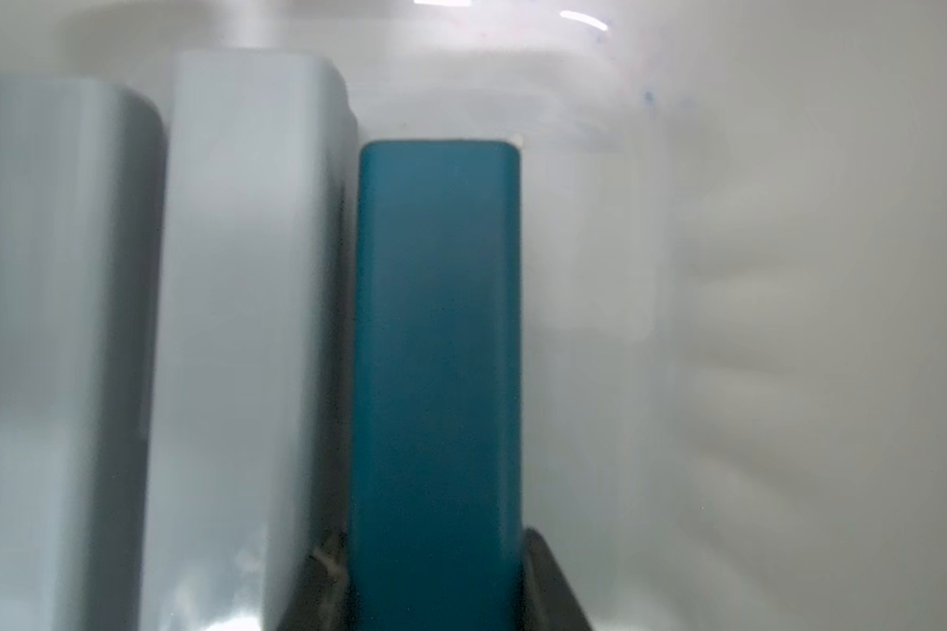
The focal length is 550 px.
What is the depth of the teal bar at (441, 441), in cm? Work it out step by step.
Actual size ≈ 2.6 cm
Endpoints: (352, 441), (519, 441)
Size in the image = 519 − 352 = 167 px
Depth = focal length × actual size / size in the image = 550 × 2.6 / 167 = 8.6 cm
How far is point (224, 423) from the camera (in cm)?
8.6
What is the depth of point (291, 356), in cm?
8.7
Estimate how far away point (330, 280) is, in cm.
9.3
